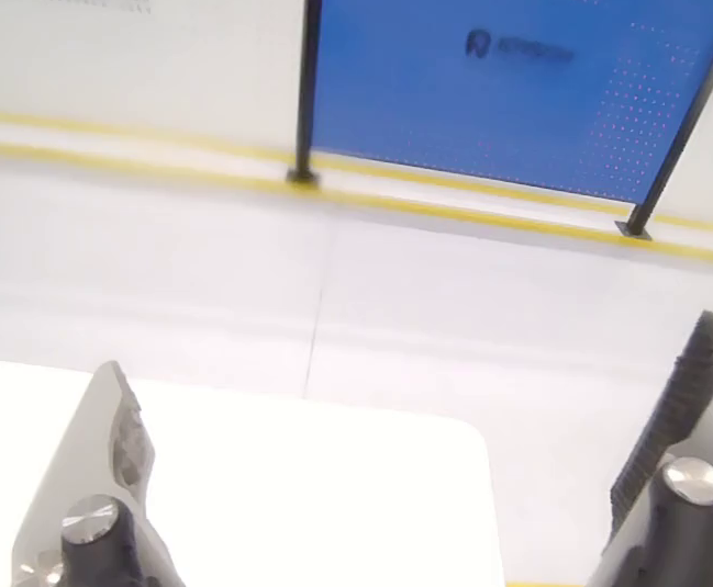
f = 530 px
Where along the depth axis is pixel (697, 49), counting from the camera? 1.83 m.
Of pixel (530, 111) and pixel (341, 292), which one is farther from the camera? Pixel (530, 111).
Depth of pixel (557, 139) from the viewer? 2.07 m.
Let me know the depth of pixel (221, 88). 2.11 m.
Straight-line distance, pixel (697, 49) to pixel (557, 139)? 0.57 m.
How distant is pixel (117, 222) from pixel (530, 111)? 1.54 m.
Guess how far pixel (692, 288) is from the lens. 1.91 m.
